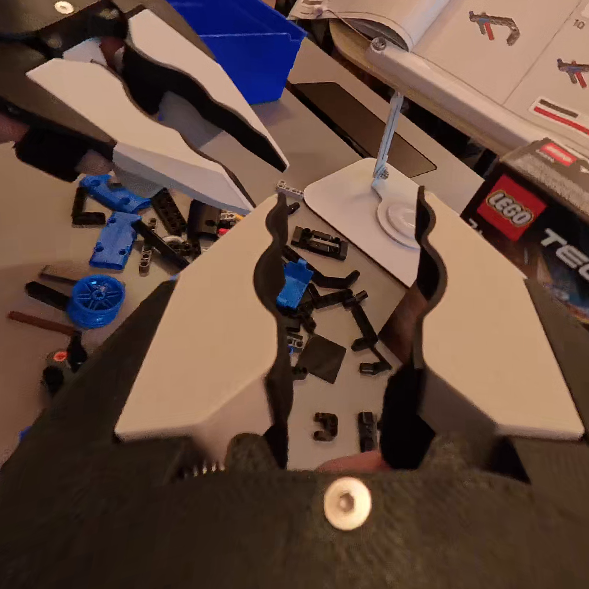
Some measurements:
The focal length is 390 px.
Q: Check whether the distance from the camera to the blue wheel at pixel (96, 300) is below 6.5 inches. (Y/N)
A: N
Q: how far is it the white stand at pixel (370, 195) to the blue wheel at pixel (96, 300)
Give it in inches. Leave out the unit.
A: 12.0
Q: The instruction booklet at pixel (491, 28) — depth in inches? Leave out the unit.
A: 10.9
Q: Please tell me the depth of the white stand at pixel (370, 195) as seen from the camera. Give it in inches. Leave out the unit.
A: 18.0
